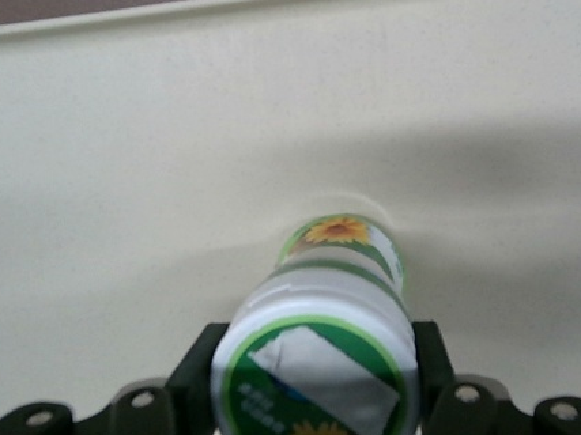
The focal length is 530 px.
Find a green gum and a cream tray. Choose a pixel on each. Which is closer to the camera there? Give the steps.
Green gum: at (317, 385), depth ~ 12.7 cm
Cream tray: at (527, 106), depth ~ 20.2 cm
Comparison: 12.7 < 20.2
Answer: green gum
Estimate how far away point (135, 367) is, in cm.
22.4
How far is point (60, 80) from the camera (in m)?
0.207
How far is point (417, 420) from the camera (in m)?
0.128
